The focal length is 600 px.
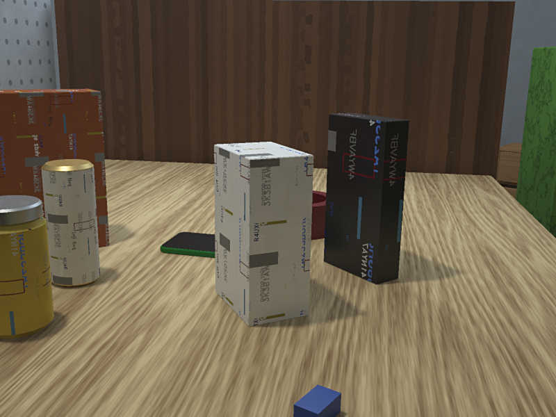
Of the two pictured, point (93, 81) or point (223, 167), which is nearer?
point (223, 167)

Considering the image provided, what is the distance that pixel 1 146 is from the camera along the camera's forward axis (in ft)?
2.312

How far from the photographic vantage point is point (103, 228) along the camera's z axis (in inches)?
31.07

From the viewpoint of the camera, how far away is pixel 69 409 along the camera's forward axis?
433 mm

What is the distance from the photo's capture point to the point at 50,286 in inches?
21.92

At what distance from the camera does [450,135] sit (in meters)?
1.317

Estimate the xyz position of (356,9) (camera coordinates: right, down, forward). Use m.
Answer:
(0.166, -0.424, 1.282)

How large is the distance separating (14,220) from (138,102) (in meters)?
0.928

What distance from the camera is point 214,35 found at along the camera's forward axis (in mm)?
1337

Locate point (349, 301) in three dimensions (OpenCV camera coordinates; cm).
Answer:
(7.6, 9.7, 63.2)

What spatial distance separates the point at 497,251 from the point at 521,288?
0.447 ft

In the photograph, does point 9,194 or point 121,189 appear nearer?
point 9,194

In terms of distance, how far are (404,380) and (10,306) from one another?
13.40 inches

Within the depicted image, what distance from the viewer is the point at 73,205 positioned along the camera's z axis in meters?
0.631

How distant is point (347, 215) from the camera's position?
703mm

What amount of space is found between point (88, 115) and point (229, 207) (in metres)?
0.273

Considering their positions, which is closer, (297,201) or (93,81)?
(297,201)
